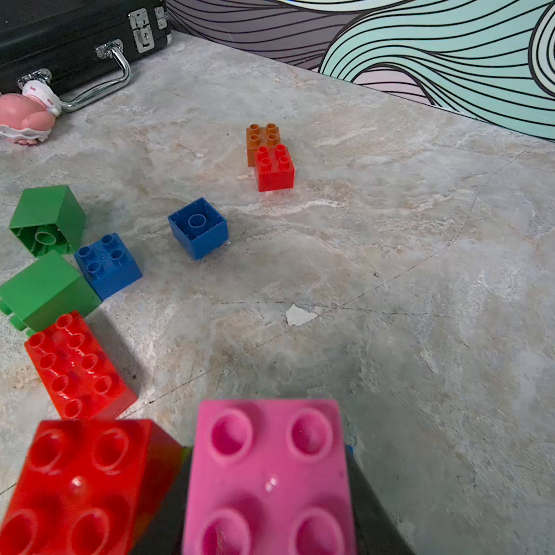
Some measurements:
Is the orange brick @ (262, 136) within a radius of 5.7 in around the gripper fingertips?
no
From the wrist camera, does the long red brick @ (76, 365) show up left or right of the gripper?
The long red brick @ (76, 365) lies to the gripper's left.
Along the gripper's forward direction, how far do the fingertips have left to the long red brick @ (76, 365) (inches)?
The gripper's remaining advance to be level with the long red brick @ (76, 365) is 2.8 in.
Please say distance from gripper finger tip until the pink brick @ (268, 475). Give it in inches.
Distance from the claw tips to the pink brick @ (268, 475) is estimated at 1.5 in.
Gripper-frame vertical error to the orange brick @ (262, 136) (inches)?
The gripper's vertical error to the orange brick @ (262, 136), expressed in its own frame, is 2.5 in up.
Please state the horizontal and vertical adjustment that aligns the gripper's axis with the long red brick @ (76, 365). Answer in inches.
The sideways and vertical offset from the gripper's axis to the long red brick @ (76, 365) is 4.2 in to the left and 1.3 in down.
